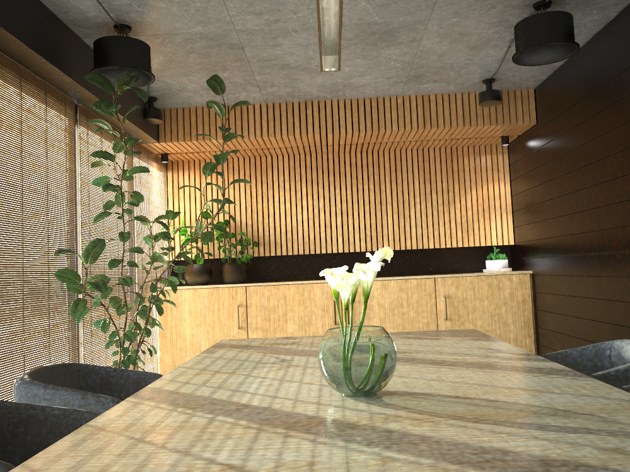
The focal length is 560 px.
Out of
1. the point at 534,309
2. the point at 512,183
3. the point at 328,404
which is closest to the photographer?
the point at 328,404

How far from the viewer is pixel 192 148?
24.2 ft

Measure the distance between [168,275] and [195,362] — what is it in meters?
5.09

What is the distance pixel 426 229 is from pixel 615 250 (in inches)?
121

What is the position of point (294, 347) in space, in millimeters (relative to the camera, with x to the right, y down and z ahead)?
(-124, 686, 3440)

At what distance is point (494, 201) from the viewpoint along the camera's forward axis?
7906 millimetres

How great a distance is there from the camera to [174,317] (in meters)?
7.31

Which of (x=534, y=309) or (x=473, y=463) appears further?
(x=534, y=309)

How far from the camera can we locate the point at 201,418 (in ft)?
6.00

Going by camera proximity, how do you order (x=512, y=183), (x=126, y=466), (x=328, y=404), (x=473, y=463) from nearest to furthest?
(x=473, y=463), (x=126, y=466), (x=328, y=404), (x=512, y=183)

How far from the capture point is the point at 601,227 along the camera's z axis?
208 inches

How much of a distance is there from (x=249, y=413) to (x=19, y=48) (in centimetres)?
343

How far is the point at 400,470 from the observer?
4.18 feet

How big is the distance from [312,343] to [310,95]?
3.91 m

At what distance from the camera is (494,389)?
205 centimetres

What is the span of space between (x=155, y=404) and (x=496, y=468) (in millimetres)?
1283

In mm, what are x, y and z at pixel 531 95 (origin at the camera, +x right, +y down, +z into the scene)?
(2646, -1715, 6805)

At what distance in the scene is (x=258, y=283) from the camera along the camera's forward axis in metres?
7.29

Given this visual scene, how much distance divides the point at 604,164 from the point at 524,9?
5.35 ft

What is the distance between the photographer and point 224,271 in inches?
295

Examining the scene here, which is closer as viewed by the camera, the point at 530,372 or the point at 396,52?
the point at 530,372

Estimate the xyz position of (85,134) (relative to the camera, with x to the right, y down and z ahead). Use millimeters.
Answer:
(-2221, -983, 5422)

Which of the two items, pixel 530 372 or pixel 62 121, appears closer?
pixel 530 372
